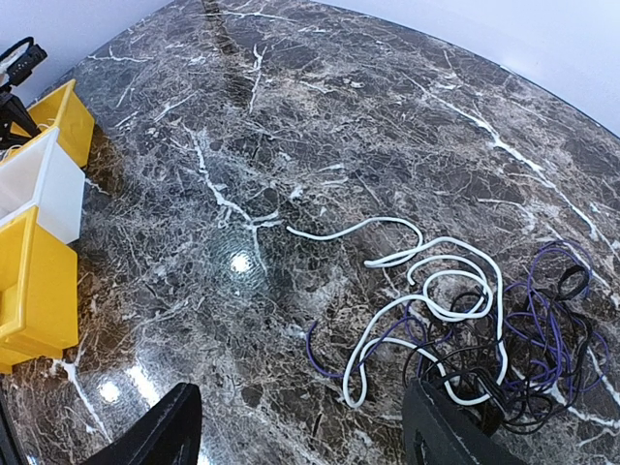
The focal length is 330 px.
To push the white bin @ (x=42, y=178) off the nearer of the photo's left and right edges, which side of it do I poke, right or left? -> right
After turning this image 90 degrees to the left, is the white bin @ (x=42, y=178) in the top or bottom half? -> bottom
